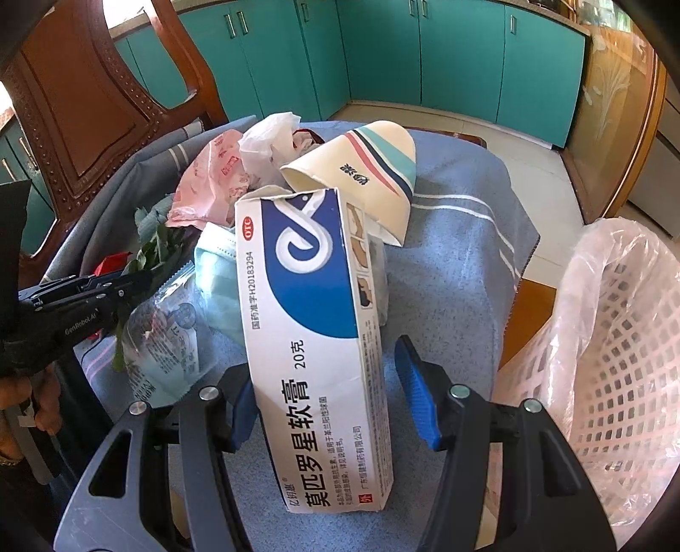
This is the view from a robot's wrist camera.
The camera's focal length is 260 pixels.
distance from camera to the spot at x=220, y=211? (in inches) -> Approx. 7.2 in
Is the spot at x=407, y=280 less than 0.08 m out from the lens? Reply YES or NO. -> NO
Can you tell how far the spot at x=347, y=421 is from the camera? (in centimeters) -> Approx. 7.9 cm
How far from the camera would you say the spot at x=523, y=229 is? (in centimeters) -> Approx. 19.2 cm
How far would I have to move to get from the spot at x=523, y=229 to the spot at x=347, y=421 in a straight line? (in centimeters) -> Approx. 22.2 cm
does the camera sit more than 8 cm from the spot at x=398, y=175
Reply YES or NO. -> YES
